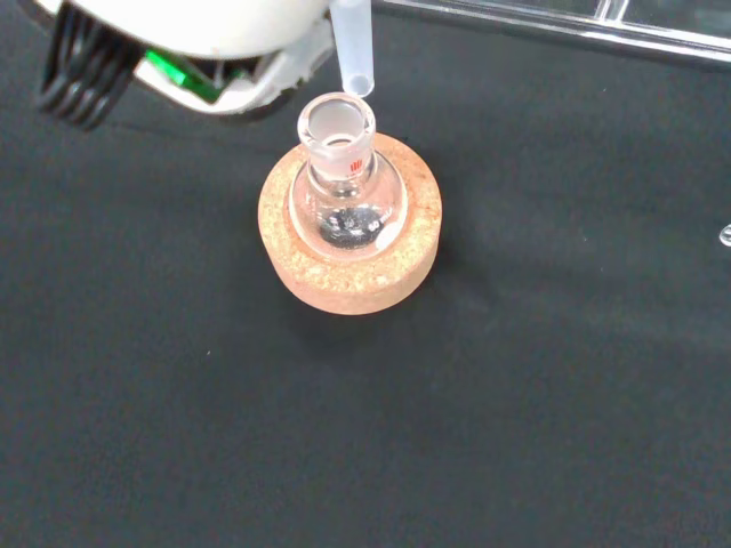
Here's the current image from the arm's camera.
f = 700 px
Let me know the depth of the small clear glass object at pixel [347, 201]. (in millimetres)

275

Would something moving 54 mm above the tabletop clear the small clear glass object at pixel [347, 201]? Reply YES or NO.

NO

